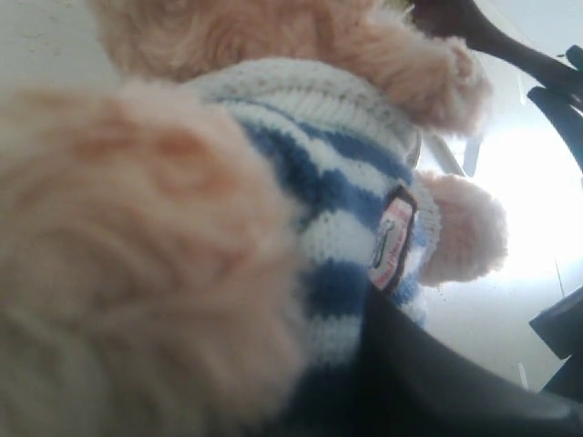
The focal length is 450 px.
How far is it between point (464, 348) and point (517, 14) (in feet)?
3.224

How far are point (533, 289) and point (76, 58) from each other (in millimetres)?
720

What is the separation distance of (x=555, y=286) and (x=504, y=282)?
237 mm

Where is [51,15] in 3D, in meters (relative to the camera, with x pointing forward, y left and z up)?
(0.244, 0.128, 0.099)

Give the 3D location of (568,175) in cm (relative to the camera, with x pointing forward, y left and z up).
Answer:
(110.1, -67.8, 5.6)

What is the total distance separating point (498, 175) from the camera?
731mm

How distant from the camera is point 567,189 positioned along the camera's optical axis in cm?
106.1

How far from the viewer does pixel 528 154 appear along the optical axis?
2.919ft

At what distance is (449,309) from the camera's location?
500 millimetres

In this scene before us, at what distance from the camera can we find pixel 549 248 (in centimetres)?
83.2

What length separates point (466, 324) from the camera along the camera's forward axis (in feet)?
1.705

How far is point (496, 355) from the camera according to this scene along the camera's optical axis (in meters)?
0.559

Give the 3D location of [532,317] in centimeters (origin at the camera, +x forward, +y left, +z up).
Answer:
(68.1, -36.5, -17.9)

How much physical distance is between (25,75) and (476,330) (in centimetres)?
51.8

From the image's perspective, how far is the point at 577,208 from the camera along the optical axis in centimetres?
108.3

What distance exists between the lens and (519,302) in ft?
2.161

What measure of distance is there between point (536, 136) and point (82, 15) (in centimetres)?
95.9
